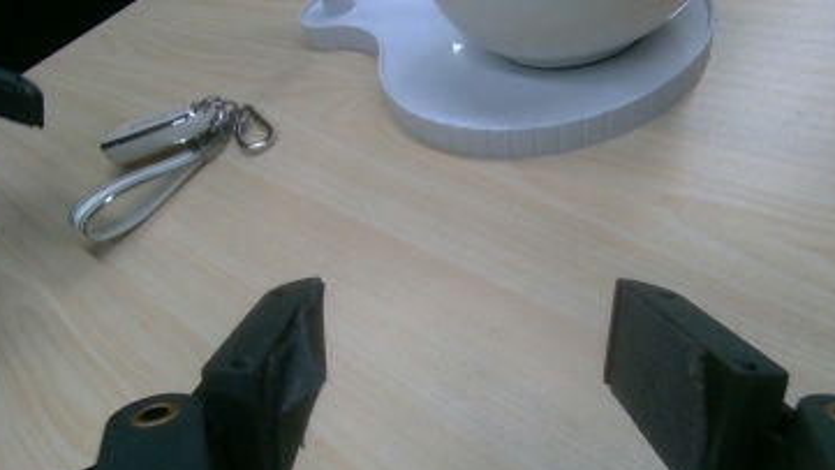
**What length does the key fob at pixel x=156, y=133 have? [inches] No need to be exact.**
3 inches

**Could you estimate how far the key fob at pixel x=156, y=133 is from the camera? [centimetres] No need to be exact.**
28 centimetres

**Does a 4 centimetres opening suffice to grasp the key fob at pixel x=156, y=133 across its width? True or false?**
True

